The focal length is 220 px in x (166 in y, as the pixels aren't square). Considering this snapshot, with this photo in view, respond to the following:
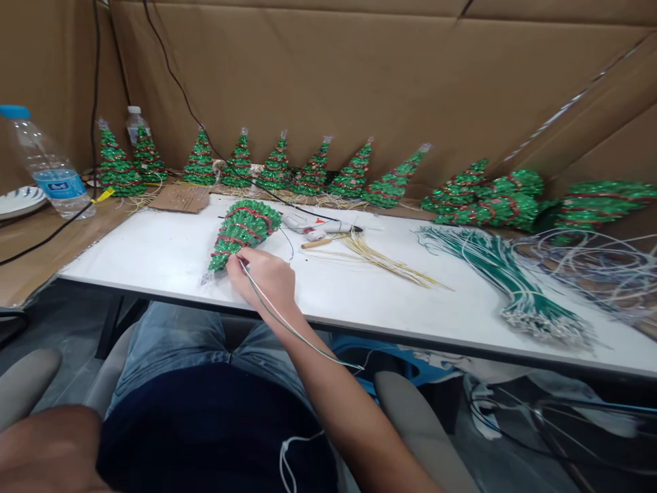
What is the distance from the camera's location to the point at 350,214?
58.3cm

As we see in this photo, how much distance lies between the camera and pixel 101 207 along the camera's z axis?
1.005ft

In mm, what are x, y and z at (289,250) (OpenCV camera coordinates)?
(-67, 10, 393)

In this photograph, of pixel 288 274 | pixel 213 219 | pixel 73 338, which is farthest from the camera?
pixel 73 338

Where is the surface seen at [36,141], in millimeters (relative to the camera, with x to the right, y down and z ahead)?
(-379, -197, 163)

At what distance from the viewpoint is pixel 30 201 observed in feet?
0.776

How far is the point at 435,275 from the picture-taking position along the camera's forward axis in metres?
0.472

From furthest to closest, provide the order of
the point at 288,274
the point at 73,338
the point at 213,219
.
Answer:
1. the point at 73,338
2. the point at 213,219
3. the point at 288,274

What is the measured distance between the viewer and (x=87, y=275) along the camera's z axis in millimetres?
197

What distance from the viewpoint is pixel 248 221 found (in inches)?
12.47

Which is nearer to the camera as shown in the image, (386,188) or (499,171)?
(386,188)

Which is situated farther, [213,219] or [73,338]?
[73,338]

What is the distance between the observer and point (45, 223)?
22.1cm

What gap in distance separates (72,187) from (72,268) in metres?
0.187

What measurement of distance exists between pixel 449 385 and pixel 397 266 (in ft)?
2.509

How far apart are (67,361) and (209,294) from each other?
946mm

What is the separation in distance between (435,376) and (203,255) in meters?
0.780

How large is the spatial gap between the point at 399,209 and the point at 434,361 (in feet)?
1.529

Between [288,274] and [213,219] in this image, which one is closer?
[288,274]

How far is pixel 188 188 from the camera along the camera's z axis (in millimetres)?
476

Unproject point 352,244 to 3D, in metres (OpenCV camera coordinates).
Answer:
(0.039, -0.006, 0.476)

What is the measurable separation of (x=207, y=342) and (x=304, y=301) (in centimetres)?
28.7

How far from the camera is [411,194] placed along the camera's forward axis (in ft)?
2.629
